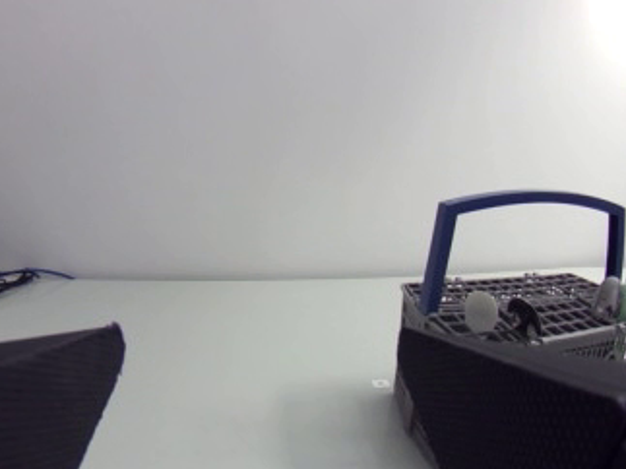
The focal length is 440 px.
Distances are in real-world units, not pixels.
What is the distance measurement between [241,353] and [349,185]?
401mm

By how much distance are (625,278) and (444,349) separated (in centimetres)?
97.9

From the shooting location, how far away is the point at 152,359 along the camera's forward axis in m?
0.485

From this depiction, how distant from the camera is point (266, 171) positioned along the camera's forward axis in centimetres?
77.6

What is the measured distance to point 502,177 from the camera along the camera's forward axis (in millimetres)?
844

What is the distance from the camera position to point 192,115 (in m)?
0.733

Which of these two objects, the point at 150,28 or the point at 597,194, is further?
the point at 597,194

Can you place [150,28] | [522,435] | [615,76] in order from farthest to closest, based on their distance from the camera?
[615,76], [150,28], [522,435]

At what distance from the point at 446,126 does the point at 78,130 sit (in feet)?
2.273

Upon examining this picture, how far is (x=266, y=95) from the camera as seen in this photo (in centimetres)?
74.4

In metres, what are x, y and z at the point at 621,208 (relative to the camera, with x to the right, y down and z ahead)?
(0.301, -0.023, 0.350)

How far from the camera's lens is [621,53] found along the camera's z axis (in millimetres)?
827

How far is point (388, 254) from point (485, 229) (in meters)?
0.219

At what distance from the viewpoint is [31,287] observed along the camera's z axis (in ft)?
2.240

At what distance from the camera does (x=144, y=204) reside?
0.756m

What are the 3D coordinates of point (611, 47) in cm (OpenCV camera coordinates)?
(74.4, -44.1, 82.0)

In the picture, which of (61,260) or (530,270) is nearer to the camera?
(61,260)

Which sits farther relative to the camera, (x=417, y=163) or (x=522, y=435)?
(x=417, y=163)

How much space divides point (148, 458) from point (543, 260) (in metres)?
0.899

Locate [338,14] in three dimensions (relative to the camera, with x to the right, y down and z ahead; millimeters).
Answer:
(54, -397, 726)

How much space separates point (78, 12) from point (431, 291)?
0.760 m

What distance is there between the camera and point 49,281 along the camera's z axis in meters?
0.721

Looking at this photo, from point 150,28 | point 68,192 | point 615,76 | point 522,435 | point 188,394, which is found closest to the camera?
point 522,435
